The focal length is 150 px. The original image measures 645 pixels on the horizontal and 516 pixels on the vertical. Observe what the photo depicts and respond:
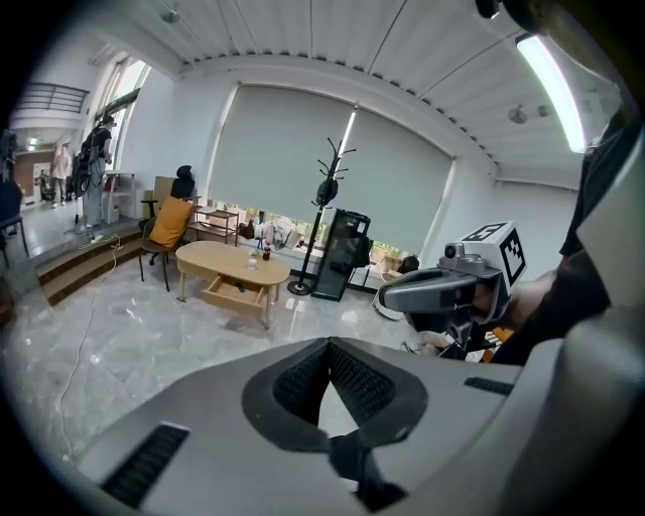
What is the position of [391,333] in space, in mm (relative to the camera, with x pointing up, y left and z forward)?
(-812, -744, 1509)

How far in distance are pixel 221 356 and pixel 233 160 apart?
7.518ft

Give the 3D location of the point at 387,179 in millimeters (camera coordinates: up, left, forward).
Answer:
(1099, -868, 1860)

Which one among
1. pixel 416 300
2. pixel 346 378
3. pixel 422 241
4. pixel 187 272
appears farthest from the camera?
pixel 422 241

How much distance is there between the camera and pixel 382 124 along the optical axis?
1.59 meters

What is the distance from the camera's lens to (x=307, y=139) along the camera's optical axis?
1.67 m

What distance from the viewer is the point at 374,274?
7.010 ft

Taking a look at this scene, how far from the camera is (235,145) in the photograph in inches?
64.34

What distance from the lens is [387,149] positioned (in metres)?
1.71

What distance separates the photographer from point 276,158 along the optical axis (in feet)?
5.73

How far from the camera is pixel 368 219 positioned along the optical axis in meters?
1.50

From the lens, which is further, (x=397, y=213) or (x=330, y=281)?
(x=397, y=213)

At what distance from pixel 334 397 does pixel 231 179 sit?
8.765ft

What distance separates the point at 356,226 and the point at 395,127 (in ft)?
5.36

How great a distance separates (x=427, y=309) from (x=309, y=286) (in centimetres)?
186.5

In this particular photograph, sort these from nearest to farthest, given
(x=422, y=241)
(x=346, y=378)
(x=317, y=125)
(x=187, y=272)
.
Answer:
(x=346, y=378) → (x=187, y=272) → (x=317, y=125) → (x=422, y=241)

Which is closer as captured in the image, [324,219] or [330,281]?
[330,281]

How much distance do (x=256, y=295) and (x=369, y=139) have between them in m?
2.25

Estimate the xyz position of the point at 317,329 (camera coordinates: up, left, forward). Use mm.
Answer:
(-636, 57, 1323)

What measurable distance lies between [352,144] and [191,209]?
2.02 meters

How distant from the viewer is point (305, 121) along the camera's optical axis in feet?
5.19

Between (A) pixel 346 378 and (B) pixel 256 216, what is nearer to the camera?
(A) pixel 346 378

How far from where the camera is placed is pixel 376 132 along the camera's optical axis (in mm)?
1631
